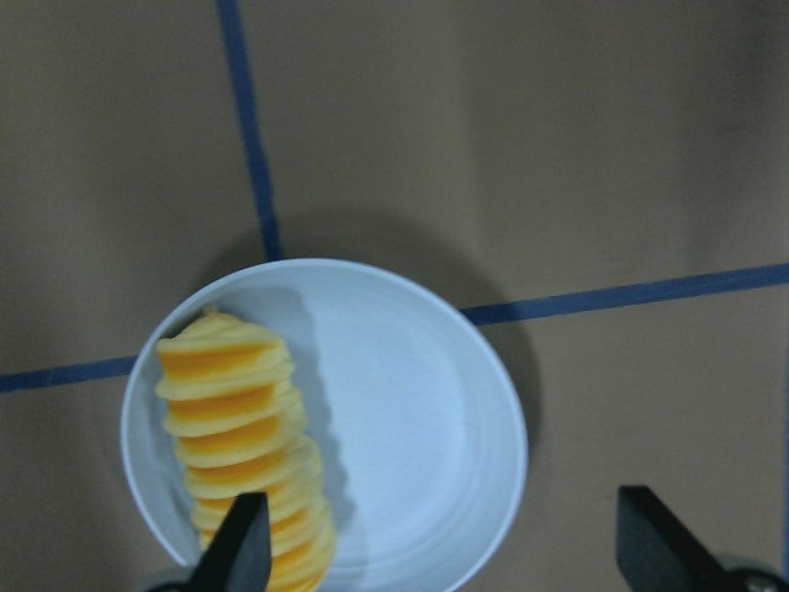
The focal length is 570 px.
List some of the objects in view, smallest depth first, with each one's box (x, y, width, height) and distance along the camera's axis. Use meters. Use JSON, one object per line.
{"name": "yellow ridged food", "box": [157, 310, 180, 282], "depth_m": 0.259}
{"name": "white plate", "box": [121, 259, 407, 333], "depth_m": 0.298}

